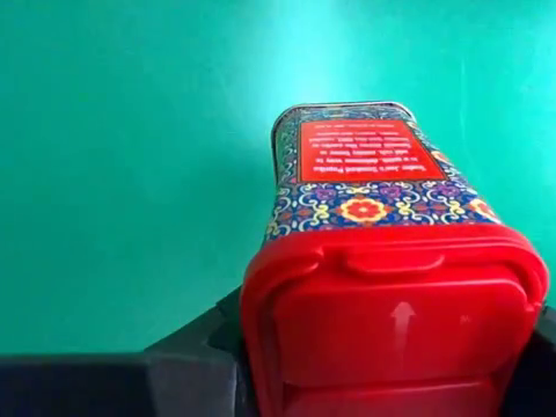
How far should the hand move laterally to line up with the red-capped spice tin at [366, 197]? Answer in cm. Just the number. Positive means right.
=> -0.5
